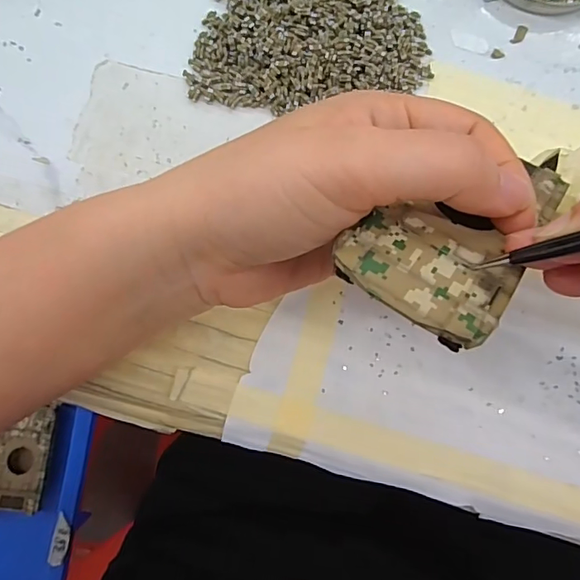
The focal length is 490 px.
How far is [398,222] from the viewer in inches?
5.77

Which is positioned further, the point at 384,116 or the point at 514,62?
the point at 514,62

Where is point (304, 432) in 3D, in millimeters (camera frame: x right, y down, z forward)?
(7, 63, 224)

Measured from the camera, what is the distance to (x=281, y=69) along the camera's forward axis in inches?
9.01

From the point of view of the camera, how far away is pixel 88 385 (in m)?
0.22

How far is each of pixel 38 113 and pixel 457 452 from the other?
25.5cm

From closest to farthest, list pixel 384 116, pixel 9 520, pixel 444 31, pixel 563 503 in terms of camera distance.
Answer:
1. pixel 384 116
2. pixel 563 503
3. pixel 444 31
4. pixel 9 520

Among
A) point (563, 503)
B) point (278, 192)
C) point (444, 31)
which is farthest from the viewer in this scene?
point (444, 31)

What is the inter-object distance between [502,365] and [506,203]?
0.371 feet

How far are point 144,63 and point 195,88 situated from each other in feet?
0.10

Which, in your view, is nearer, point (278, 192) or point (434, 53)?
point (278, 192)

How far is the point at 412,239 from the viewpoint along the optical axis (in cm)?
14.4

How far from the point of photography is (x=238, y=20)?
0.23 metres

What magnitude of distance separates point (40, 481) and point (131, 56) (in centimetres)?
41.7

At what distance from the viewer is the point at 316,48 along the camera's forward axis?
0.23 m

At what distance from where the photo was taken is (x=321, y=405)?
0.734ft

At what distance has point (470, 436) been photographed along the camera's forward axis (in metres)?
0.22

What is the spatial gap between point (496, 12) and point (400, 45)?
57 millimetres

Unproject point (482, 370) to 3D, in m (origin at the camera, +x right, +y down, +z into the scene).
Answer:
(0.089, 0.036, 0.227)

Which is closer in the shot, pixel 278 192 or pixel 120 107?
pixel 278 192

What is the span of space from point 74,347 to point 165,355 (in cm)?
5.3

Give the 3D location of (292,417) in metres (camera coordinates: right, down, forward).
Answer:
(0.002, 0.056, 0.223)

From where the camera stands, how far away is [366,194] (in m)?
0.13
